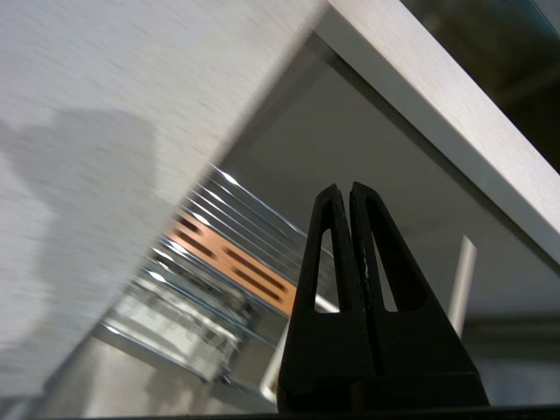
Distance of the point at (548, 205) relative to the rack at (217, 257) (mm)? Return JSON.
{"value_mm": 445}
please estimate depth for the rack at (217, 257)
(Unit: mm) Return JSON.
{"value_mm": 540}
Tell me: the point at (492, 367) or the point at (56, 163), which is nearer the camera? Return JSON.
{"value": "point at (56, 163)"}
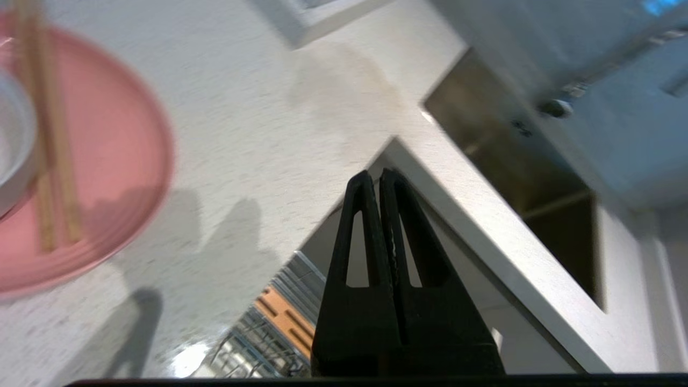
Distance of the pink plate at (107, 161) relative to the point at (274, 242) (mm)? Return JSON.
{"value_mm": 138}
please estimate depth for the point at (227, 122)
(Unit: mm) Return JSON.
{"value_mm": 325}
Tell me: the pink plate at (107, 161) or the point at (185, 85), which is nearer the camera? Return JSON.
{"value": "pink plate at (107, 161)"}
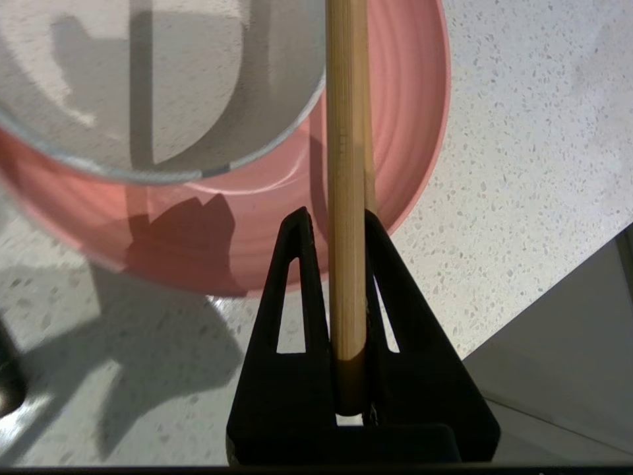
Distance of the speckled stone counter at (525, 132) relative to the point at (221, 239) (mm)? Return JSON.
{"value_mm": 203}
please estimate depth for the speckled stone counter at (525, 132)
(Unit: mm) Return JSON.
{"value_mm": 270}
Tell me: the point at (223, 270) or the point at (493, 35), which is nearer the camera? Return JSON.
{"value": "point at (223, 270)"}
